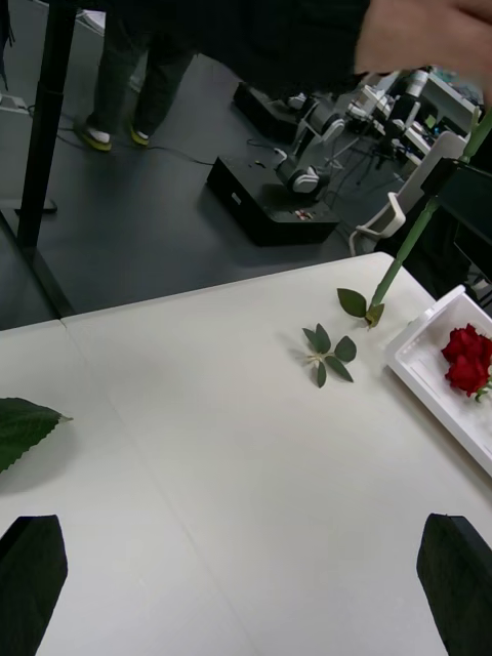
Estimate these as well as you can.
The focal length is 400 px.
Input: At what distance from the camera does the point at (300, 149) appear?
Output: Estimated at 2.24 m.
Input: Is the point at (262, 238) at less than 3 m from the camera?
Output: yes
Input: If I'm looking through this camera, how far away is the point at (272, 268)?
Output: 2.17 m, roughly.
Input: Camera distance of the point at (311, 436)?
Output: Its depth is about 0.52 m.
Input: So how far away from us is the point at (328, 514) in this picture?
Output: Depth: 0.46 m.
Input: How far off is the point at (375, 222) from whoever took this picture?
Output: The camera is 1.74 m from the point at (375, 222).
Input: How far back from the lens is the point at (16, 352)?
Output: Approximately 0.40 m.
